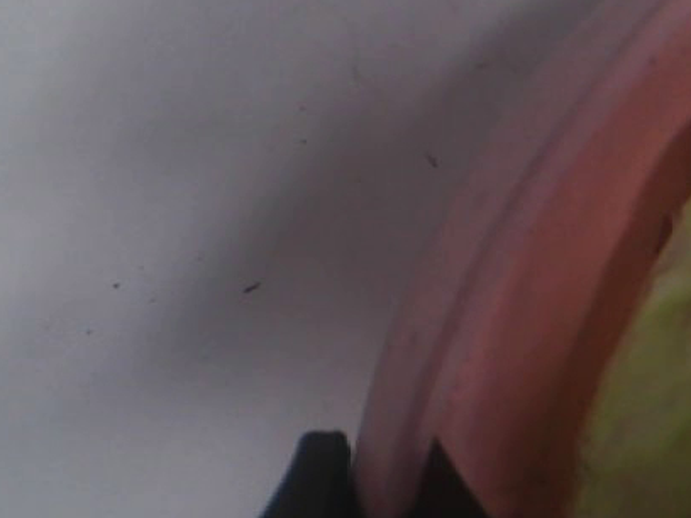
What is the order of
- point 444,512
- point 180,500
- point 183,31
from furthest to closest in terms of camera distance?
point 180,500 > point 183,31 > point 444,512

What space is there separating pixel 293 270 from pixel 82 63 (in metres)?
0.066

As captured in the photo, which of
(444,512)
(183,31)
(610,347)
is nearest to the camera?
(444,512)

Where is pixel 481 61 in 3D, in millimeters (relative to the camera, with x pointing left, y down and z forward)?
(-33, -48, 206)

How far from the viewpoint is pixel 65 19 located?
17.4 cm

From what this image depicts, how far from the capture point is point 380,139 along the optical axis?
20.3cm

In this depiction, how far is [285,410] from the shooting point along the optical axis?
0.696ft

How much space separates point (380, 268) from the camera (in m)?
0.211

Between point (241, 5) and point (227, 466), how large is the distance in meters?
0.110

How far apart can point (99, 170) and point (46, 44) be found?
0.027 meters

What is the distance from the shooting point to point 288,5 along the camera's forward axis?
0.188m

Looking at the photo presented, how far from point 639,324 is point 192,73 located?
11.0 cm

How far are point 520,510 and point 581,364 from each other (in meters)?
0.024

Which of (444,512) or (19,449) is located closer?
(444,512)

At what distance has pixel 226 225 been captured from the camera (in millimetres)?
195

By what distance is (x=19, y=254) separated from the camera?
0.599 feet

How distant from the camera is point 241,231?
197mm

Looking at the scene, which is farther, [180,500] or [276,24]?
[180,500]

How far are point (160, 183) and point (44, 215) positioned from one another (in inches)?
0.98

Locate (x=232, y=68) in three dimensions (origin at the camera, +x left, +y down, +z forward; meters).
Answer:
(0.025, -0.042, 0.187)

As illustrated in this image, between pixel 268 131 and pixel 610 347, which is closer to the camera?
pixel 610 347

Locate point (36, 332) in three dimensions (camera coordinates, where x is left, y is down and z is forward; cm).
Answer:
(6.8, 1.6, 18.8)

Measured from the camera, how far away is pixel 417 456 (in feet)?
0.345
